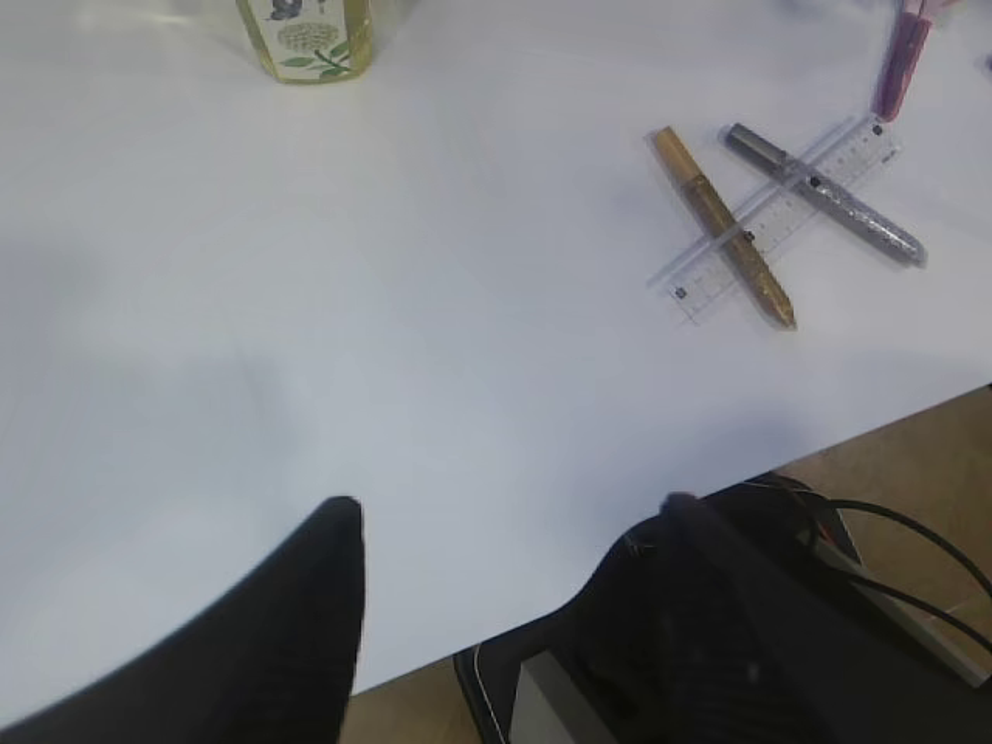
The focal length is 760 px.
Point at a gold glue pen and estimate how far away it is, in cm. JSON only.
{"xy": [701, 194], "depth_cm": 41.4}
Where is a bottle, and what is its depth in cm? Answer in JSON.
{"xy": [304, 39], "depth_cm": 36.5}
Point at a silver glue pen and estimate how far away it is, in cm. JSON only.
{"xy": [814, 186], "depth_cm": 42.1}
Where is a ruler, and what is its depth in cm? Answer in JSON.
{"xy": [853, 151], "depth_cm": 42.9}
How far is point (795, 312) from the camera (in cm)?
41.7
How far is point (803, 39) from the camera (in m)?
0.45
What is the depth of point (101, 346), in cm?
37.8
